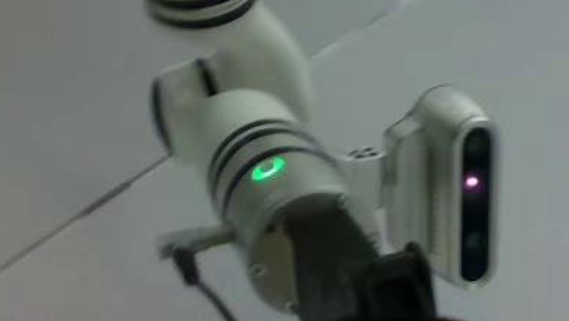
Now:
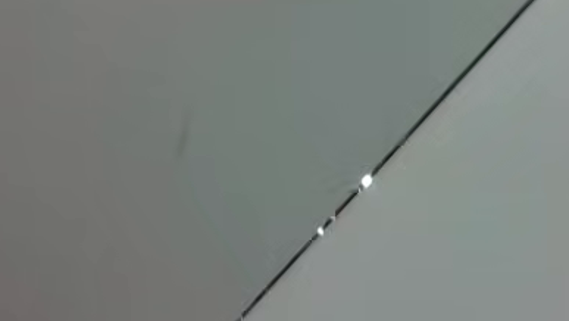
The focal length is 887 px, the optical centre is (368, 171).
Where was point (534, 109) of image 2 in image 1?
out of view
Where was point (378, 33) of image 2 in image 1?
out of view
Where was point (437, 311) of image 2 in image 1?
out of view
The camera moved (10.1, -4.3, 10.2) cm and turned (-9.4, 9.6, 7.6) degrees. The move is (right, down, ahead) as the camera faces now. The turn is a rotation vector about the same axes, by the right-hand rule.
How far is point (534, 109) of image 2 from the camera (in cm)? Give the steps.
Same point in image 1: out of view, so can't triangulate
Depth by eye ≈ 80.0 cm
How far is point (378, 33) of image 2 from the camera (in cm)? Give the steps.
Same point in image 1: out of view, so can't triangulate
Depth by eye ≈ 80.4 cm
